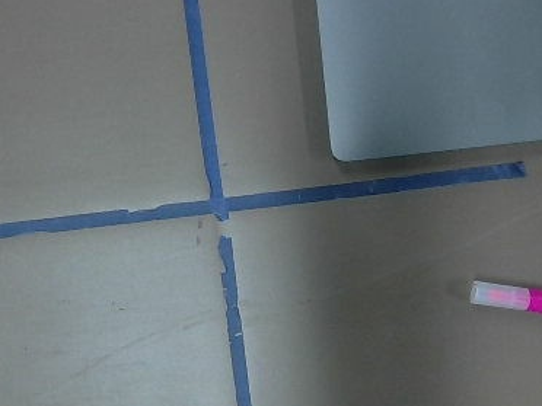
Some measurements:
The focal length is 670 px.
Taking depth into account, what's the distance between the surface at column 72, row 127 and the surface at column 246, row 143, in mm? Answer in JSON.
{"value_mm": 121}
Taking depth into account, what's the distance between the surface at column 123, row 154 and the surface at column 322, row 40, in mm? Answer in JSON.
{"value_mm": 155}
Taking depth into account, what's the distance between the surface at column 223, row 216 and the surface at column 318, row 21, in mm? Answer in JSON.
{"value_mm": 145}
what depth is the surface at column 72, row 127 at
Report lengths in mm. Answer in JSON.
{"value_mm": 465}
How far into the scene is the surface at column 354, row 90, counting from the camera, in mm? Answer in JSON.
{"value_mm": 448}
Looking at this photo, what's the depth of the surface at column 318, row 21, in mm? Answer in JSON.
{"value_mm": 454}
